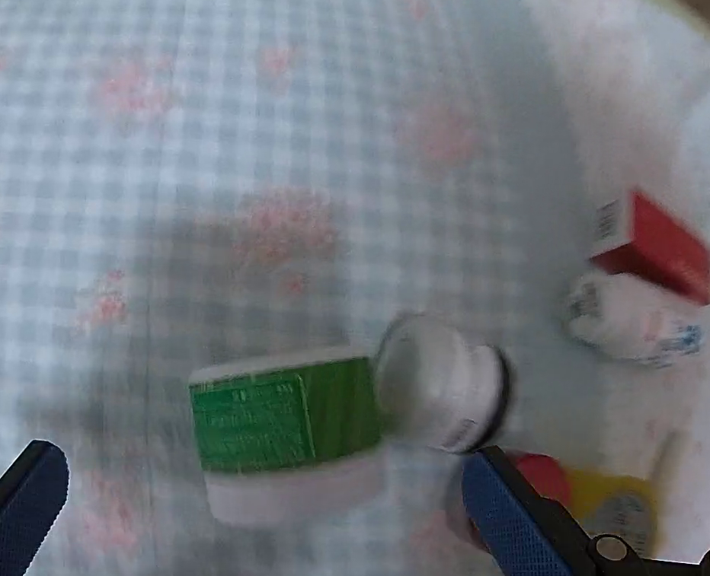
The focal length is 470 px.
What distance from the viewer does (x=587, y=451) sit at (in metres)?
0.199

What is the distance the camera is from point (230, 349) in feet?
0.533

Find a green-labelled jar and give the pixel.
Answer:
[286,431]

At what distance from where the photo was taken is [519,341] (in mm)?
200

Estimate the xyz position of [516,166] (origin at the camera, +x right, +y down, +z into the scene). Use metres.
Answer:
(0.083, -0.062, 0.225)

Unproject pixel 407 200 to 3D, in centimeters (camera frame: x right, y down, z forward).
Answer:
(2.3, -3.7, 19.9)

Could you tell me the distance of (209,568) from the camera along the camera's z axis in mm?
141

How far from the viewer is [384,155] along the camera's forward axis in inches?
7.93

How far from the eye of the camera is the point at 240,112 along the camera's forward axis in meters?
0.186

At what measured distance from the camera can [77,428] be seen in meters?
0.138

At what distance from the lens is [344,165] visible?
194 mm

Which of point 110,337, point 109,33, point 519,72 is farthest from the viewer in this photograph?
point 519,72

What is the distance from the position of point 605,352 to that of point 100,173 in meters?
0.245

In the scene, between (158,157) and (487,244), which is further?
(487,244)

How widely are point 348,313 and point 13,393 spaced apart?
0.428 feet

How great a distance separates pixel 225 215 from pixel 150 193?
3.1 cm

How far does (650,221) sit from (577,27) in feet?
0.520

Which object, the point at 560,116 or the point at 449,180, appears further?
the point at 560,116

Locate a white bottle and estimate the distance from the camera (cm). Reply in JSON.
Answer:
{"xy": [446, 386], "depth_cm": 17.7}
